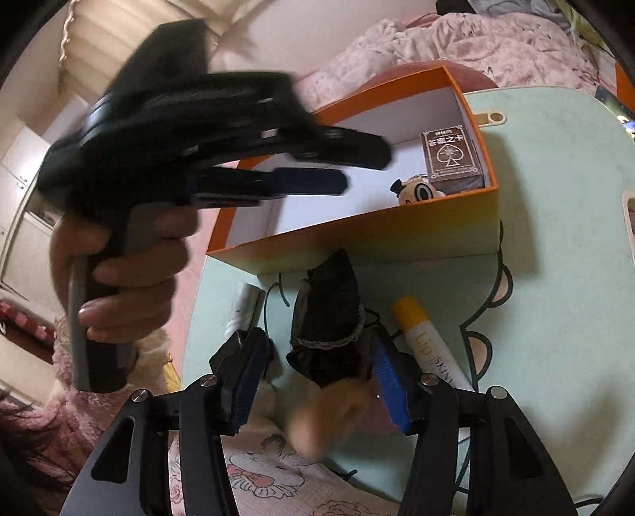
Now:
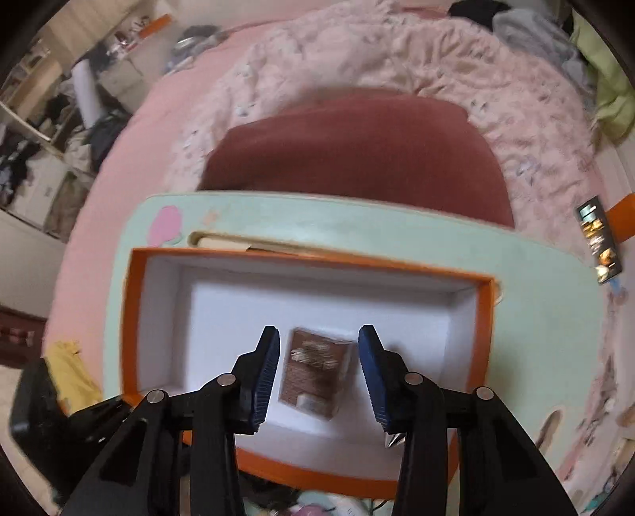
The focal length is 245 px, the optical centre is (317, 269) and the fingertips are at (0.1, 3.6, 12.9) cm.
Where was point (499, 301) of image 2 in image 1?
[502, 122]
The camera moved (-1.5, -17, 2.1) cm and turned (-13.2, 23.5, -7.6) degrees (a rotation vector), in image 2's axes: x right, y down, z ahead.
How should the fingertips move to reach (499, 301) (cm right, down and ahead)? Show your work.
Match in image 1: (502, 122)
Lens distortion: too large to triangulate
Depth by eye ≈ 14.5 cm
Right of the camera ≈ 13.7 cm
Down from the camera ≈ 2.4 cm
Offset = (right, down, depth) - fingertips = (13.7, 2.4, 14.5) - (0.1, 3.6, 12.9) = (13.6, -1.2, 1.6) cm
Would closing now pinch that exact spot? no
